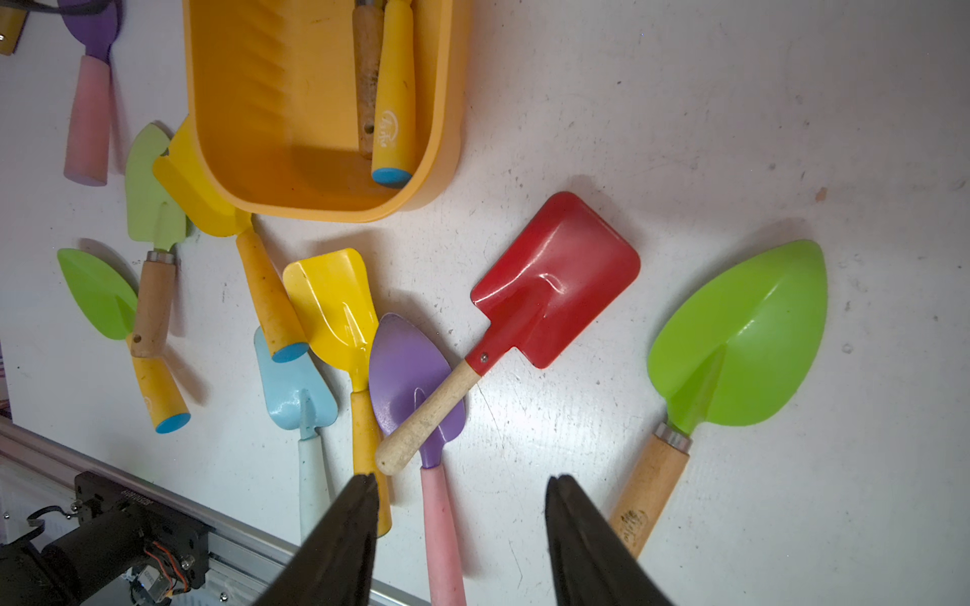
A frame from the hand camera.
the yellow shovel near [328, 289] offset left or right of the jaws - left 11 centimetres
TCP line-up move for the handle near [86, 160] - left 33 centimetres and up 6 centimetres
finger-to-purple shovel near [409, 364] gap - 16 centimetres
fingertip approach distance the red shovel near [567, 266] - 13 centimetres
the red shovel near [567, 266] lateral side vs the fingertips - right
